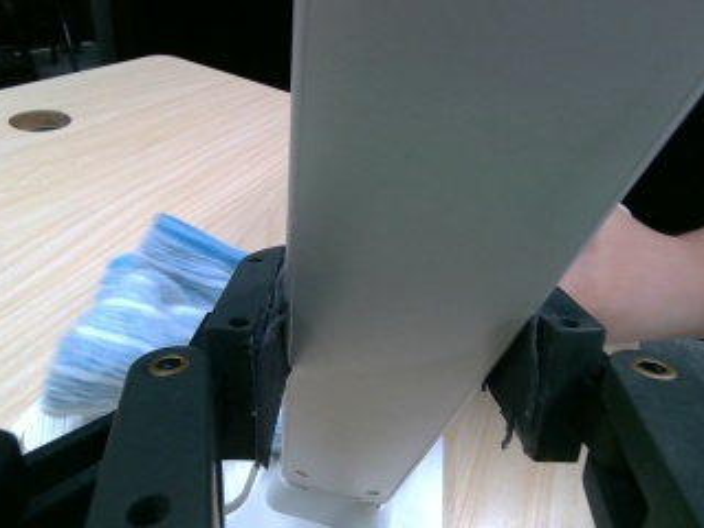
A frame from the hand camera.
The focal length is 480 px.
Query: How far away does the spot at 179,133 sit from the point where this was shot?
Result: 44.4 centimeters
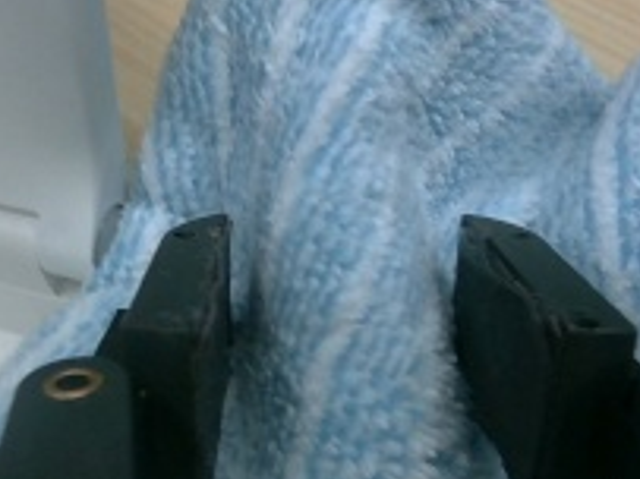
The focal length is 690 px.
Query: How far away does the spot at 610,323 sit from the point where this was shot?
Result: 7.3 centimeters
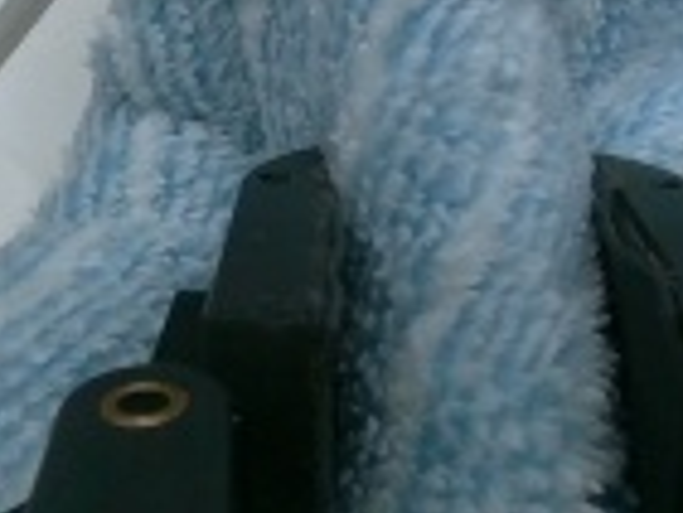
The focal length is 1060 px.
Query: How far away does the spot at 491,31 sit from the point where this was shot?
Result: 8.2 centimeters
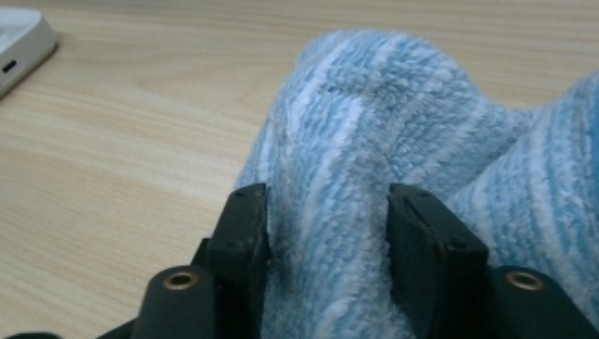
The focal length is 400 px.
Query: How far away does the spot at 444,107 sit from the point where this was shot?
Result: 11.5 centimeters
